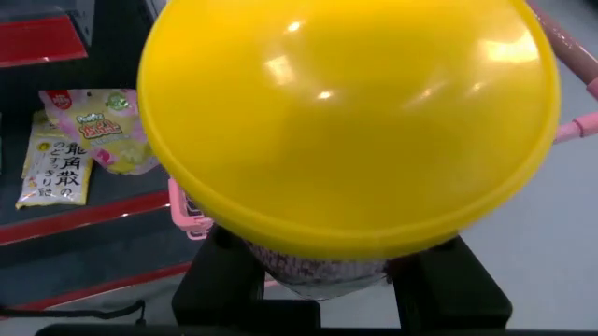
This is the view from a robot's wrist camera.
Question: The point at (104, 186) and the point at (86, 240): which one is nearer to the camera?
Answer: The point at (104, 186).

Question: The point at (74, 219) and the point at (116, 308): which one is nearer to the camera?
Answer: The point at (74, 219).

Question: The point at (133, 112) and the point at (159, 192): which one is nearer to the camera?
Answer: The point at (133, 112).

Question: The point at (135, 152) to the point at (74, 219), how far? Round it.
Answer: Approximately 8 inches.

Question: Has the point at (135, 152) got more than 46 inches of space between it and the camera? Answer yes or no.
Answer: No.

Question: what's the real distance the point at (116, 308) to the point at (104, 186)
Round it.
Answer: Approximately 24 inches.

